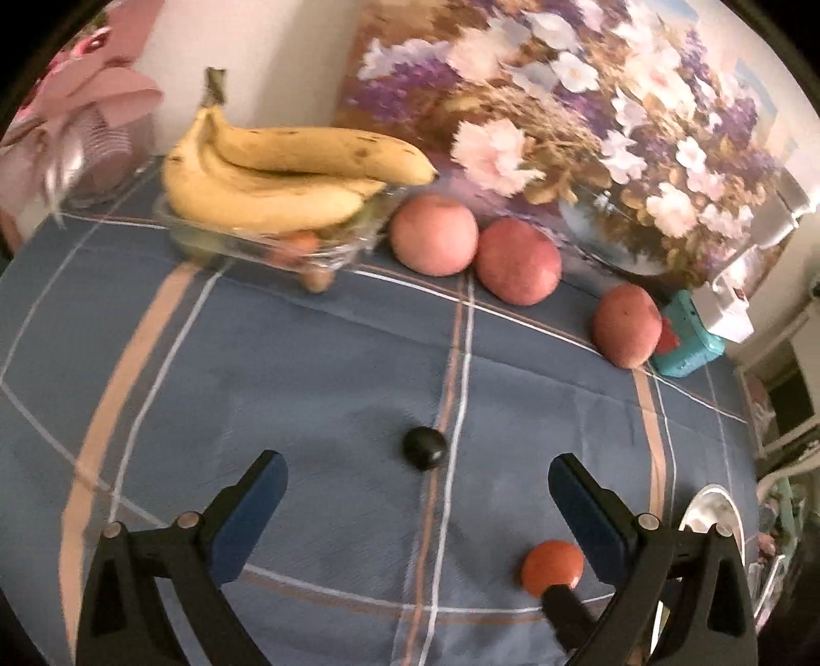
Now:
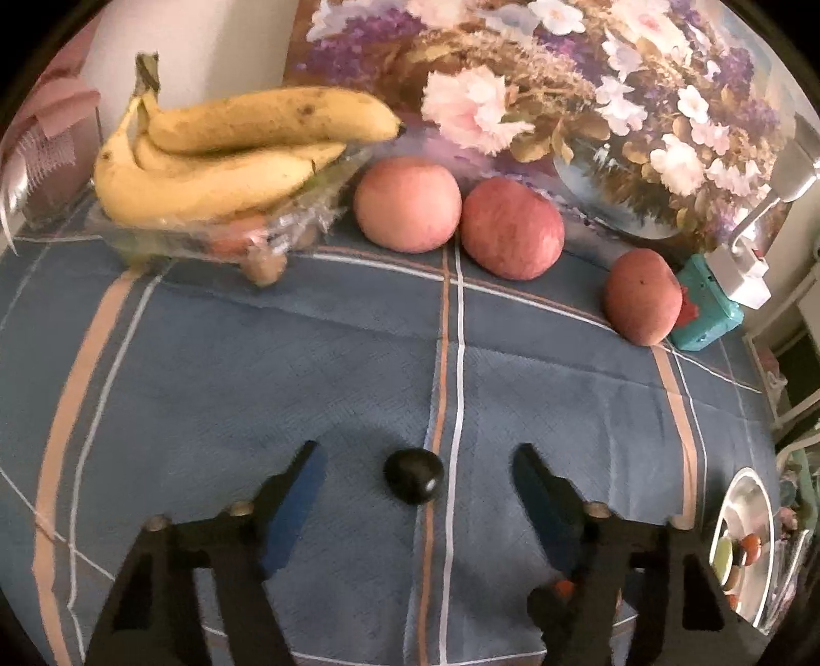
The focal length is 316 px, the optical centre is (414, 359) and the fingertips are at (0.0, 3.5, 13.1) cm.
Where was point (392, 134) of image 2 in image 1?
[428, 181]
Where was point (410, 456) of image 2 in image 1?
[423, 431]
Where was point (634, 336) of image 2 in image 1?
[615, 359]
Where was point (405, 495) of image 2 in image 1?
[416, 462]
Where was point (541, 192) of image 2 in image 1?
[545, 231]
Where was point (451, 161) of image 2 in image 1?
[473, 199]
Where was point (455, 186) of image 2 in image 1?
[474, 224]
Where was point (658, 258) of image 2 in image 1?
[642, 293]
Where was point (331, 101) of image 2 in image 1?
[382, 149]
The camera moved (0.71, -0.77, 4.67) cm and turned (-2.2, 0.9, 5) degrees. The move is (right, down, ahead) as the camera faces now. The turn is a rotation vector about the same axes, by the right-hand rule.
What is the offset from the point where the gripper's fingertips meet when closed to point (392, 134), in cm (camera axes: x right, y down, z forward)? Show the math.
Same point in image 1: (428, 181)
Lens distortion: too large to triangulate
Depth by eye ≈ 14.1 cm
Right of the camera ≈ -1.2 cm
Down from the camera ≈ -12.4 cm
From the fingertips = (right, down, depth) − fingertips = (-1.2, -12.4, 14.1) − (0.0, 3.5, 13.1) = (-1.2, -15.9, 1.0) cm
If I closed now, would that point be between the fingertips? no
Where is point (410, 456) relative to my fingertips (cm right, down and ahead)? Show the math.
Same point in image 1: (423, 431)
Lens distortion: small
Corrected for the turn = (423, 431) rotated by (2.2, -0.9, -5) degrees = (424, 417)
Parallax in y = 417 − 456 = -39 px
Pixels from centre = 417 − 359 = 58 px
Depth = (focal length × move down − pixels from centre × move ahead) / parallax = (316 × (-0.77) − 58 × 4.67) / (-39) = (-243.32 − 270.86) / (-39) = -514.18 / (-39) = 13.2 cm
Right of the camera ≈ -0.2 cm
Down from the camera ≈ 4.2 cm
From the fingertips = (right, down, depth) − fingertips = (-0.2, 4.2, 13.2) − (0.0, 3.5, 13.1) = (-0.2, 0.7, 0.1) cm
If I closed now, would that point be between the fingertips? yes
